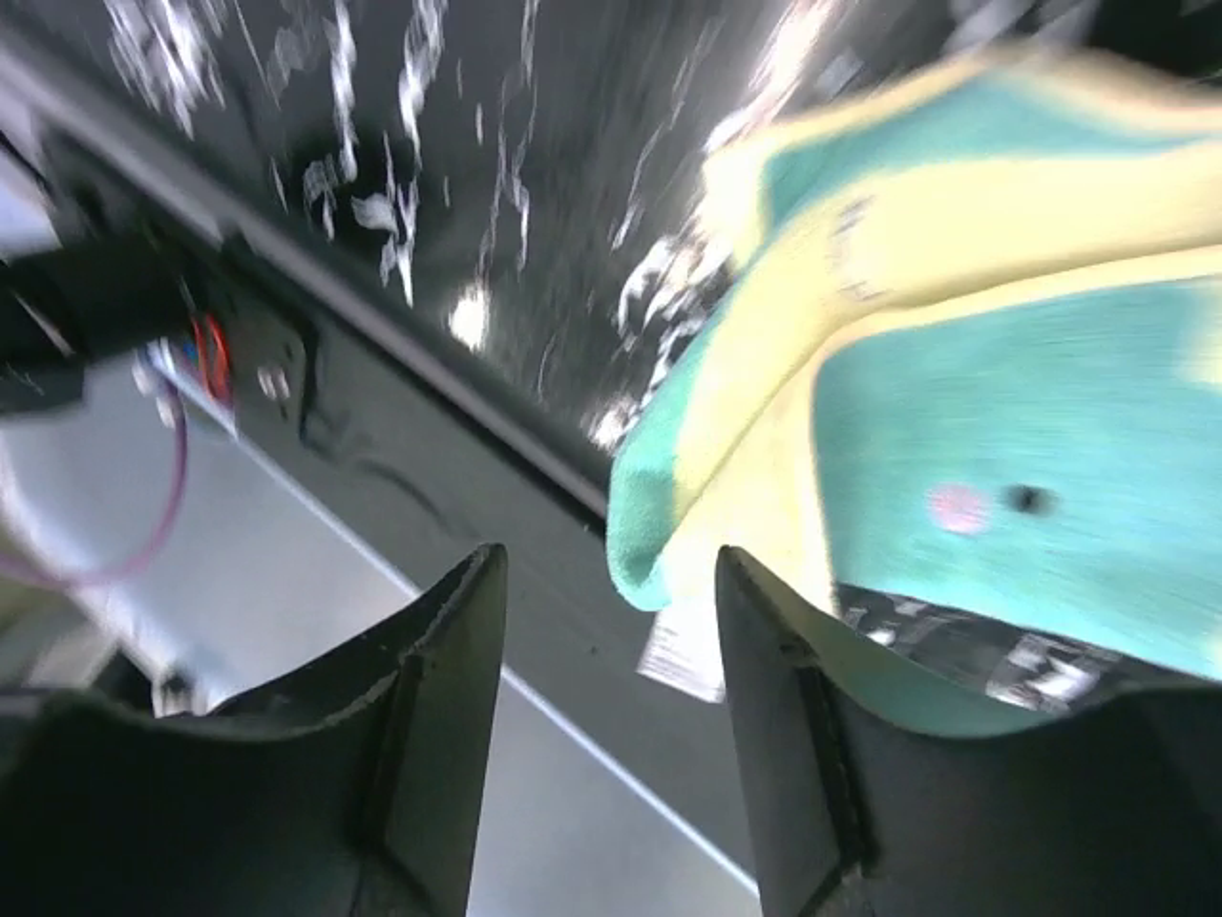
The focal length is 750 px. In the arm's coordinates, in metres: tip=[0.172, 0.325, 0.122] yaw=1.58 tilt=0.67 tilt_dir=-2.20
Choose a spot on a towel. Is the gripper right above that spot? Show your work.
Towel: at (944, 396)
Spot straight below the gripper: (774, 411)
Gap right in the picture ≈ 0.042 m
Gap up in the picture ≈ 0.010 m
Picture right, in the arm's axes = (cos(yaw), sin(yaw)) = (cos(1.58), sin(1.58)) = (-0.009, 1.000)
Picture up, in the arm's axes = (-sin(yaw), cos(yaw)) = (-1.000, -0.009)
Move = gap right × picture right + gap up × picture up = 0.042 × (-0.009, 1.000) + 0.010 × (-1.000, -0.009) = (-0.010, 0.042) m
Target = tip + move = (0.172, 0.325) + (-0.010, 0.042) = (0.162, 0.367) m
Distance to move = √((-0.010)² + 0.042²) = 0.043 m
Lined up (within 0.02 m)? 0.043 ≥ 0.02, so no
